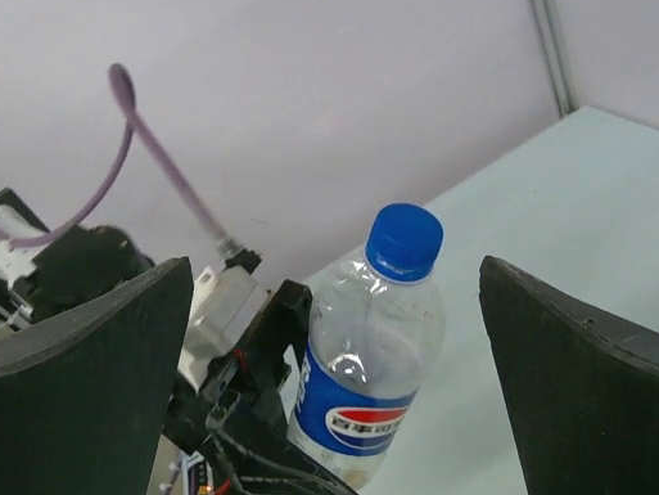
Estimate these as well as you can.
how far away is the blue cap from the camera in this shot
Tell me briefly.

The blue cap sits about 20.5 cm away.

How much distance separates the camera from the bottle? Tell me briefly.

That's 23.1 cm.

How far left or right of the fingertips is the bottle? Tell me briefly.

1.9 cm to the right, more or less.

Measure the sideways offset of the blue cap from the jaws. Tell me briefly.

Should be 2.8 cm to the right.

my fingertips and the blue Pepsi label, less than 39 cm apart?

yep

